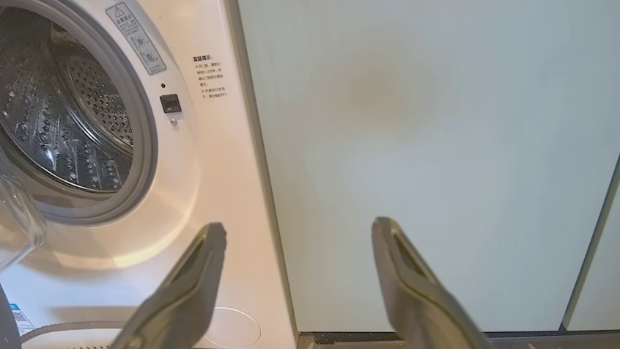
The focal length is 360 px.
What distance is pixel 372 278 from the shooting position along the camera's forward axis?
528 mm

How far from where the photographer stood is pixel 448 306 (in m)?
0.07

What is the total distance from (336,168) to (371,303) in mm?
242

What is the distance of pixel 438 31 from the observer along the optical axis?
363mm

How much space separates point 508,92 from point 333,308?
0.39 m

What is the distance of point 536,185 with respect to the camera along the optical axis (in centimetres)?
43.7

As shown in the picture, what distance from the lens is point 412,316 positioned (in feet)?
0.24

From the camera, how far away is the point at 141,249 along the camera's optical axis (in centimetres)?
55.3

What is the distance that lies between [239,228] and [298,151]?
0.485 ft

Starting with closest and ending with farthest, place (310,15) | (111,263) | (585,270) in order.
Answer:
(310,15) → (585,270) → (111,263)

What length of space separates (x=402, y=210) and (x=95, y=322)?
1.754 ft

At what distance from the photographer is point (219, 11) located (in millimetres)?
364

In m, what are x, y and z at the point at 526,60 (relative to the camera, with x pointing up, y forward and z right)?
(0.117, 0.372, 0.221)

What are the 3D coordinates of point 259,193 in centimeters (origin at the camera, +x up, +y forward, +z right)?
(-2.5, 46.7, -6.6)

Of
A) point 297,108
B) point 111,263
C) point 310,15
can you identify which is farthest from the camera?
point 111,263

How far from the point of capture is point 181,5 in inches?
14.33

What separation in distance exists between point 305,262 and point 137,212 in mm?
261

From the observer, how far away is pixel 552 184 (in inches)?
17.10

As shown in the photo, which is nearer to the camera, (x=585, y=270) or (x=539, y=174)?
(x=539, y=174)

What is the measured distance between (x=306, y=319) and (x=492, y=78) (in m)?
0.44

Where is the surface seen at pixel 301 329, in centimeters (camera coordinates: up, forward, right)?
(-25.8, 59.0, -1.5)

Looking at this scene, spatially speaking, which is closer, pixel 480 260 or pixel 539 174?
pixel 539 174

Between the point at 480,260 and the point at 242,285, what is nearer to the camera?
the point at 480,260
